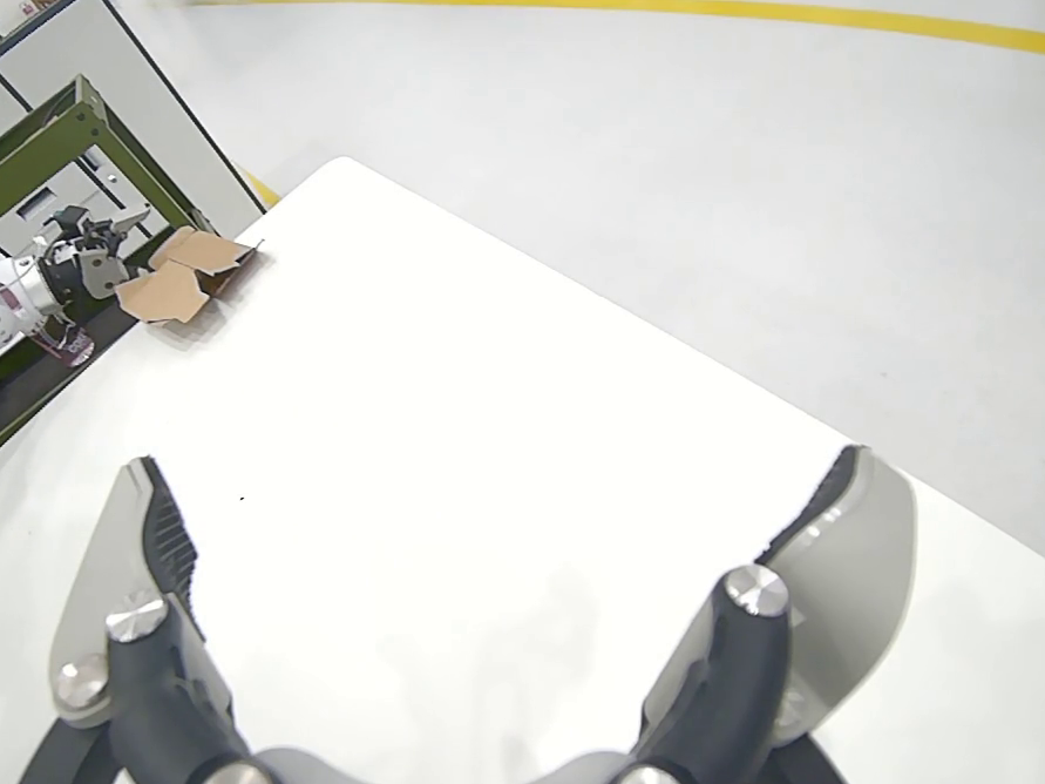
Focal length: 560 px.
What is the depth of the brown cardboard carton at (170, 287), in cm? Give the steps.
Actual size: about 13.2 cm
Opposite edges: (139, 318), (221, 238)
Size in the image = sqrt((221 - 139)^2 + (318 - 238)^2) = 115 px
Distance from the camera = focal length * actual size / size in the image = 560 * 13.2 / 115 = 64.3 cm
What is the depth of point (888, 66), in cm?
133.1
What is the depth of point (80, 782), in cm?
7.2
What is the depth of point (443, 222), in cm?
54.1
